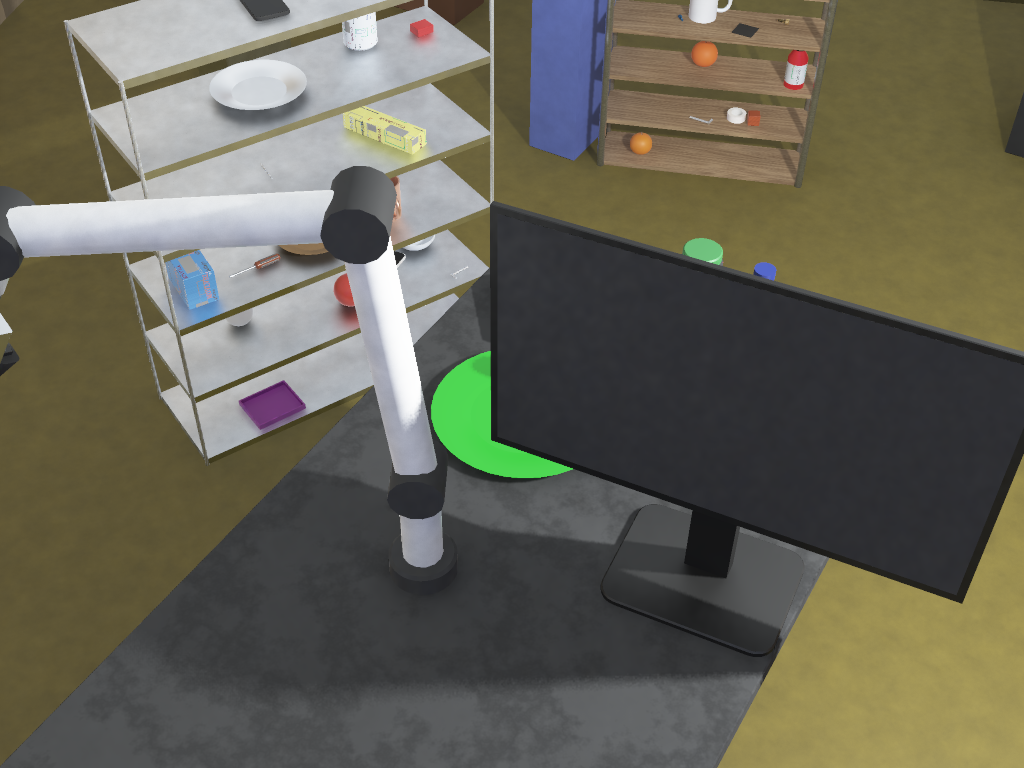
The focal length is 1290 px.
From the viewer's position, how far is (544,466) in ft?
5.62

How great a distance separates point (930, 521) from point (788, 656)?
1205 millimetres

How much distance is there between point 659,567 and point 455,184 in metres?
1.55

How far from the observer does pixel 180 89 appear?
99.76 inches

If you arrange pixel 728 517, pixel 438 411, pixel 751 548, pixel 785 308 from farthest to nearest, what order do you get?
pixel 438 411 → pixel 751 548 → pixel 728 517 → pixel 785 308

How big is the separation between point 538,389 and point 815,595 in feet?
4.34

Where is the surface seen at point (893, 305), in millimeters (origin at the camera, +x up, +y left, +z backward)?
(198, -964, -3268)

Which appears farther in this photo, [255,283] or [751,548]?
[255,283]

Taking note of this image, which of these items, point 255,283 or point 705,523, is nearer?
point 705,523

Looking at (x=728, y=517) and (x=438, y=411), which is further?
(x=438, y=411)

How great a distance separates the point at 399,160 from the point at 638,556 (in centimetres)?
134.0

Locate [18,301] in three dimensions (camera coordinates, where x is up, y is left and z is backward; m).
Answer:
(0.207, 1.241, -3.252)

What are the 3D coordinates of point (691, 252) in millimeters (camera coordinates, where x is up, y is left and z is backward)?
(187, -255, -1840)

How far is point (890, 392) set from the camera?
50.34 inches

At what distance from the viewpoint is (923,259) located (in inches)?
134.03

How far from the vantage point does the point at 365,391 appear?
3017 millimetres

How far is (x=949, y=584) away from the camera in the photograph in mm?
1411

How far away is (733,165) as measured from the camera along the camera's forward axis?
369.1cm

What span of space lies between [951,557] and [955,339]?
0.29m

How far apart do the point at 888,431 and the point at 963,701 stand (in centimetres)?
133.4

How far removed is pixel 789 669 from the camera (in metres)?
2.48

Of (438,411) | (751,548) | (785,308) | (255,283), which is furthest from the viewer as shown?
(255,283)

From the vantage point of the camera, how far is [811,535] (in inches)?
57.34
